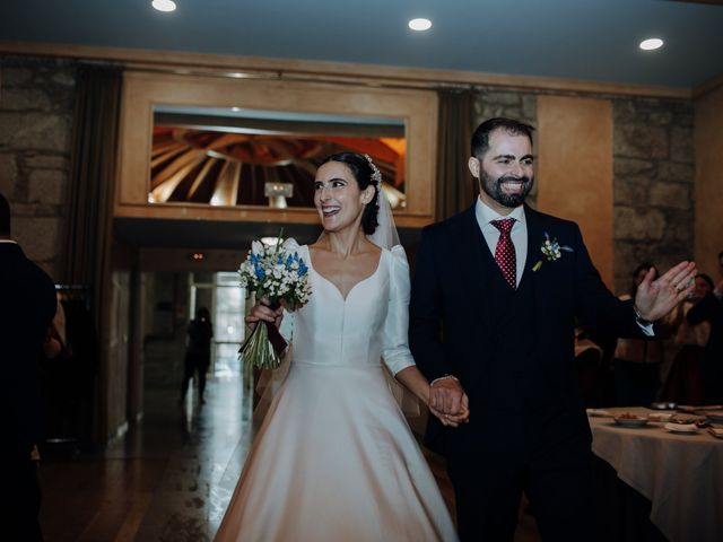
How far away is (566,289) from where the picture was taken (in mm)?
2334

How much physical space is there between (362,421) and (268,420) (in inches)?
13.3

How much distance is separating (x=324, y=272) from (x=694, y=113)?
22.1ft

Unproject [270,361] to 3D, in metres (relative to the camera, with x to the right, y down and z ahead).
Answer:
(-0.32, 0.32, 2.57)

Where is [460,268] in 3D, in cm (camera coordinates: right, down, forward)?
(32, -1, 237)

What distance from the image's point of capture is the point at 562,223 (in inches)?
95.3

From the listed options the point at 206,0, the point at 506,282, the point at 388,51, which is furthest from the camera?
the point at 388,51

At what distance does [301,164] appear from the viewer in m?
7.41

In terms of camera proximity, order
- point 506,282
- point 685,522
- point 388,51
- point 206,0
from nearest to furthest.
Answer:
1. point 506,282
2. point 685,522
3. point 206,0
4. point 388,51

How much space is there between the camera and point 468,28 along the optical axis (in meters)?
6.33

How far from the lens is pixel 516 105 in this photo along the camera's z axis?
302 inches

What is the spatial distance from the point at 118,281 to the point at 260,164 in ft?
6.61

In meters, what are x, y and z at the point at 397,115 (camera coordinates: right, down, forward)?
(0.37, -1.59, 7.45)

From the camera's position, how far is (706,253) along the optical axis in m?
7.74

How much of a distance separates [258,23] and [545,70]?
300 centimetres

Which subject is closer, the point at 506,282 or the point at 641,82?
the point at 506,282

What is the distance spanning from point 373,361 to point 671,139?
6482 millimetres

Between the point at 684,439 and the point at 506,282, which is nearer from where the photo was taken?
the point at 506,282

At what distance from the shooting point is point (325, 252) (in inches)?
110

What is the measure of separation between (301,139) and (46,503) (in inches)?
160

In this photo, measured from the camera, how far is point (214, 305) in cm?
1625

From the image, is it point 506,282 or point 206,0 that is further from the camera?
point 206,0

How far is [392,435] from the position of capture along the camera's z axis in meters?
2.43
